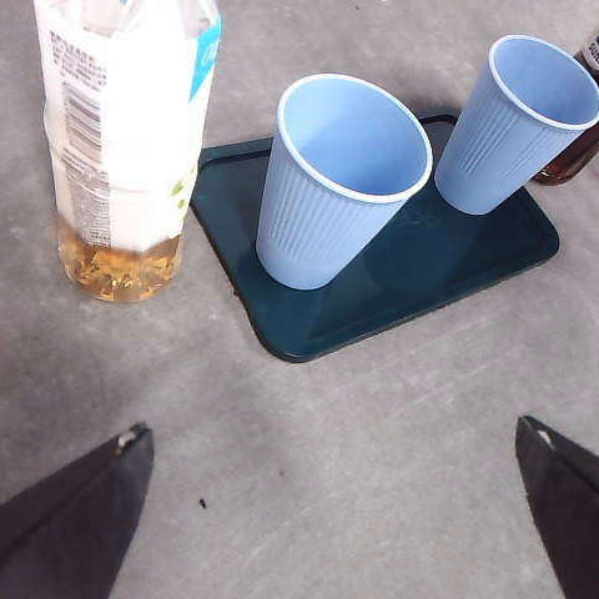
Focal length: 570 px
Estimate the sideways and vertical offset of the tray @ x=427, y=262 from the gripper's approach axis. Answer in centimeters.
6.6 centimeters to the right; 4.8 centimeters down
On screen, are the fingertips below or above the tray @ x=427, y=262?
below
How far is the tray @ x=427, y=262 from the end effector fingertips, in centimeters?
30.3 centimeters
